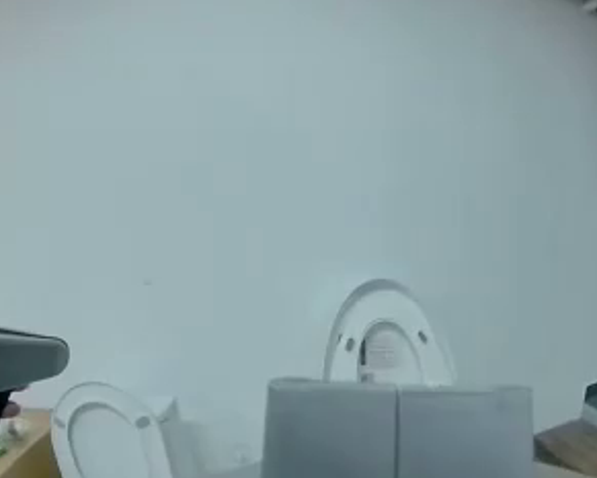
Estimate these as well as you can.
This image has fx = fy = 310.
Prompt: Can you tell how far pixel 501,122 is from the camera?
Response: Pixel 501,122 sits 1.049 meters from the camera.

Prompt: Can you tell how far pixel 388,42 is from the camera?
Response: Pixel 388,42 sits 1.057 meters from the camera.

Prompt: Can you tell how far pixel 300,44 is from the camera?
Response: Pixel 300,44 sits 1.049 meters from the camera.

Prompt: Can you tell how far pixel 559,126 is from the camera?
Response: Pixel 559,126 sits 1.060 meters from the camera.

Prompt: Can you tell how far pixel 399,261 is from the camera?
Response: Pixel 399,261 sits 1.003 meters from the camera.

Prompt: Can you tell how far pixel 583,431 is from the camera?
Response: Pixel 583,431 sits 0.857 meters from the camera.

